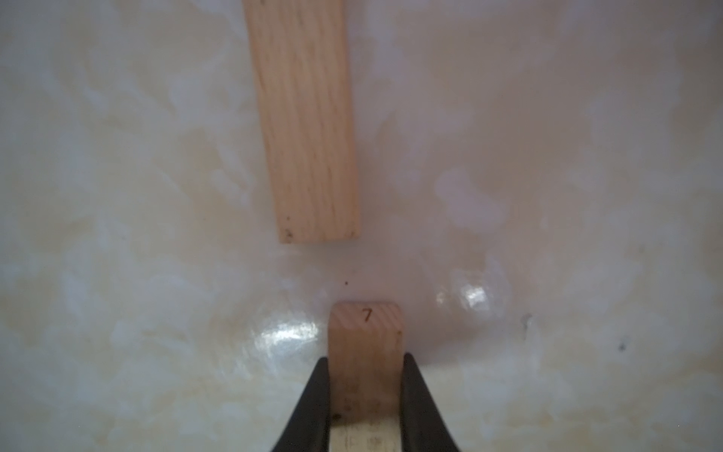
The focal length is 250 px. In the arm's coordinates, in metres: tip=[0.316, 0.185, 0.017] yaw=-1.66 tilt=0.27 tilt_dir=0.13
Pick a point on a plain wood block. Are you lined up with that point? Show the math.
Plain wood block: at (365, 324)
Spot straight below the gripper: (359, 371)
Offset right in the picture ~ 0.002 m
Offset up in the picture ~ 0.023 m
Picture right, in the arm's axes = (cos(yaw), sin(yaw)) = (cos(-1.66), sin(-1.66)) = (-0.089, -0.996)
Picture up, in the arm's axes = (-sin(yaw), cos(yaw)) = (0.996, -0.089)
Move = offset right * picture right + offset up * picture up = 0.002 * (-0.089, -0.996) + 0.023 * (0.996, -0.089) = (0.023, -0.004) m
Goal = tip + move = (0.316, 0.185) + (0.023, -0.004) = (0.339, 0.181) m
Distance to move = sqrt(0.023**2 + (-0.004)**2) = 0.023 m
Lined up (within 0.02 m)? 0.023 >= 0.02, so no
